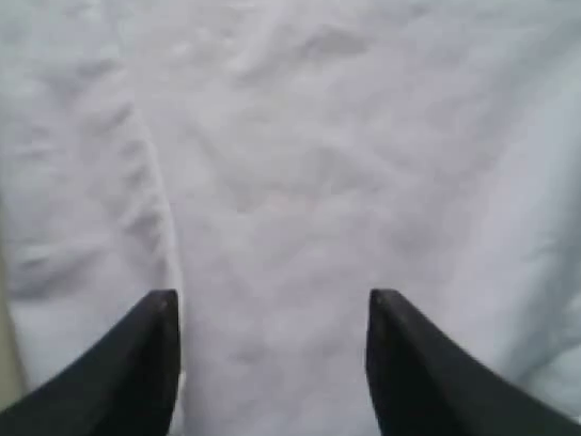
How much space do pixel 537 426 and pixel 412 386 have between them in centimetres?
2.3

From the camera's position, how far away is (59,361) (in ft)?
0.57

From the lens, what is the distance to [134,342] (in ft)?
0.30

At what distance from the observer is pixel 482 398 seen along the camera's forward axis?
78mm

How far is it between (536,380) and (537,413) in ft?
0.40

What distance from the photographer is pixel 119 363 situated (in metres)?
0.08

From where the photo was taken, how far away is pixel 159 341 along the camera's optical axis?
100mm

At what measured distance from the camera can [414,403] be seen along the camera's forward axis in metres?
0.09

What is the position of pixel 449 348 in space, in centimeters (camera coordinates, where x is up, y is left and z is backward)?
(-2.2, -2.7, -9.3)

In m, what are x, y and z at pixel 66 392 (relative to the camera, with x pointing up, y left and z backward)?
(-0.025, 0.032, -0.076)

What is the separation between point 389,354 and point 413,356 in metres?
0.01

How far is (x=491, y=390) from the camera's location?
80 millimetres

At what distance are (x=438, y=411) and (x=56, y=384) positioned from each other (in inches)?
2.20

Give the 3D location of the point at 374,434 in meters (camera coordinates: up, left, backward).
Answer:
(-0.067, -0.026, -0.171)

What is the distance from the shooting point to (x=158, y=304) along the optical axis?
0.11m

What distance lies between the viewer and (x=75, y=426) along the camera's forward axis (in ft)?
0.22
